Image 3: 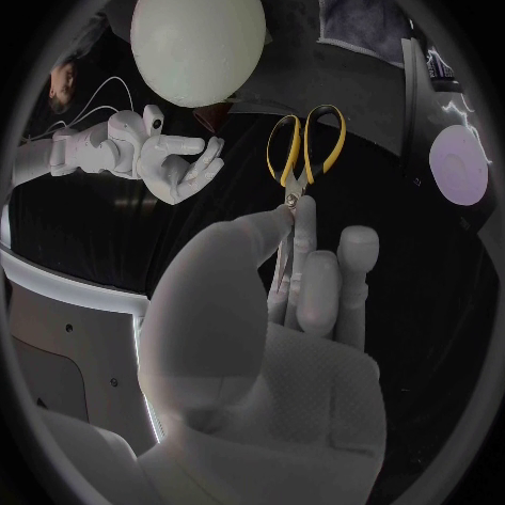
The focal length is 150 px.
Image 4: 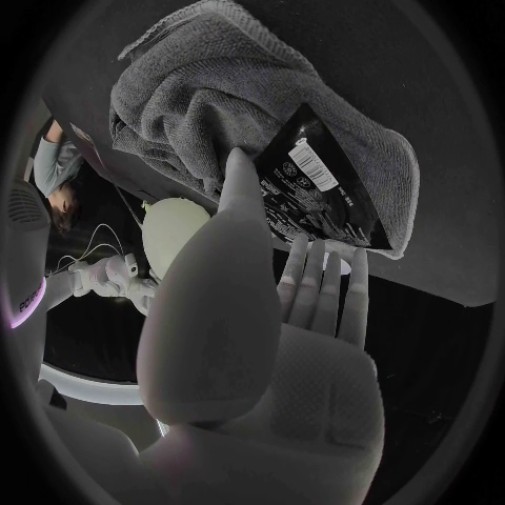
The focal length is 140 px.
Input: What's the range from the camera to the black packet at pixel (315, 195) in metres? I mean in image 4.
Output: Measured from the camera, the black packet at pixel (315, 195) is 0.097 m away.
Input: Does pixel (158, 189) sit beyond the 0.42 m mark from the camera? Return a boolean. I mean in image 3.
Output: false
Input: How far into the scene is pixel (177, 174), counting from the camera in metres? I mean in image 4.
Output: Measured from the camera, pixel (177, 174) is 0.141 m away.
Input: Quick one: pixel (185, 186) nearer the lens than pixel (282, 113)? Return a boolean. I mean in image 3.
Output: true
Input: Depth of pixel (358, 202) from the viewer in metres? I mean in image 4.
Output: Measured from the camera, pixel (358, 202) is 0.082 m away.
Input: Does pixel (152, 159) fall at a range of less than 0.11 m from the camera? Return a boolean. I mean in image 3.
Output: false
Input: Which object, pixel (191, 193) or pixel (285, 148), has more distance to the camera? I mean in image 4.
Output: Of pixel (191, 193) and pixel (285, 148), the one with the larger depth is pixel (191, 193).
